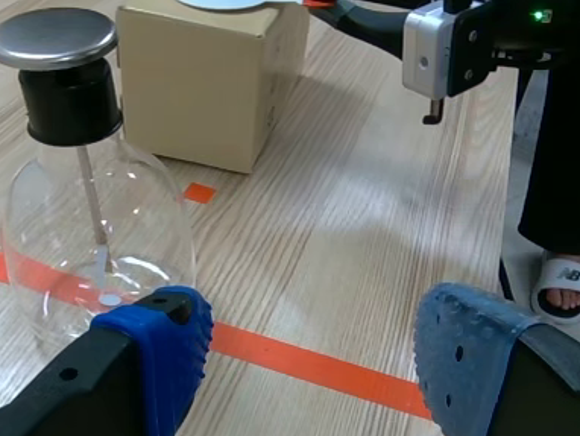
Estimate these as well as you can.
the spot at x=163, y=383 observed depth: 11 cm
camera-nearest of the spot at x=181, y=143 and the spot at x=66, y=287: the spot at x=66, y=287
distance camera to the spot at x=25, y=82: 23 cm
